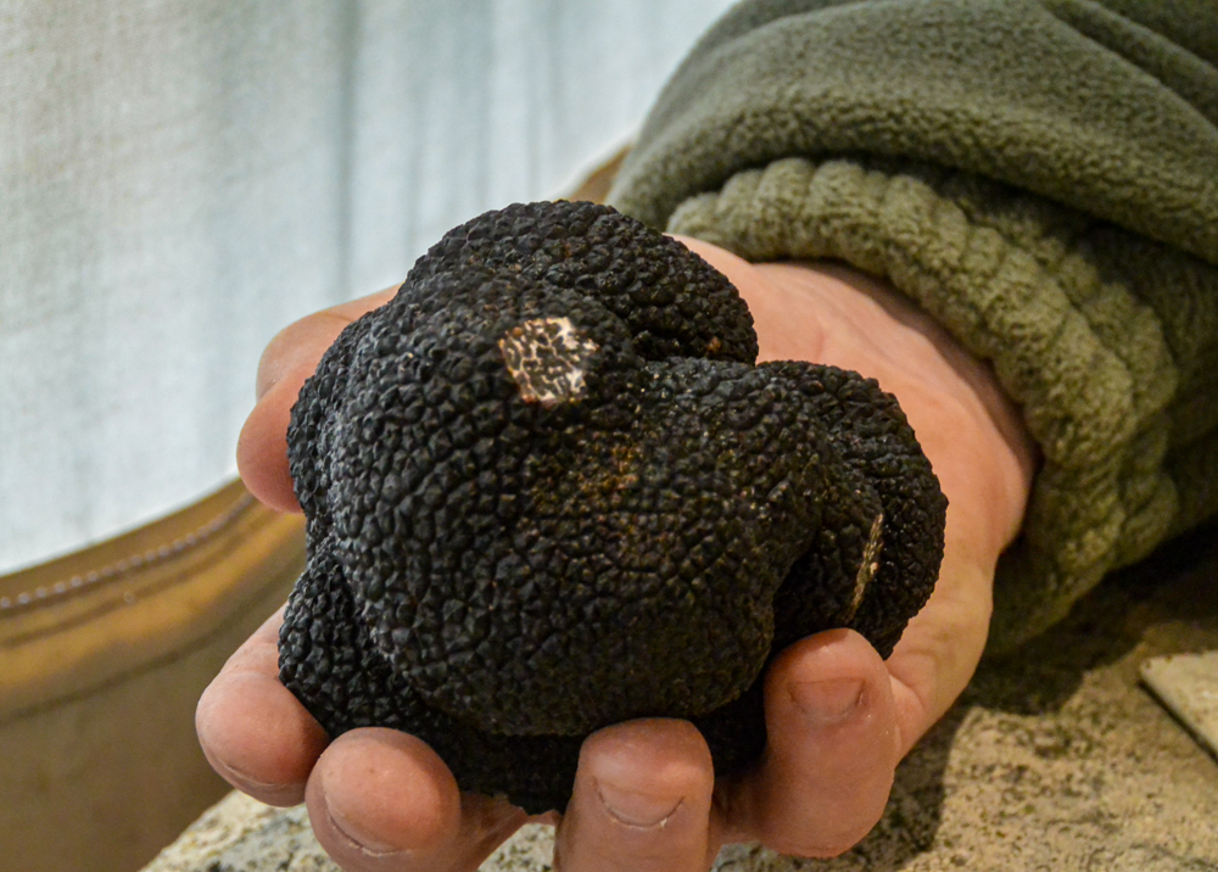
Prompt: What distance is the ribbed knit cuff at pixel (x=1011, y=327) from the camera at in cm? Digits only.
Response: 20.7

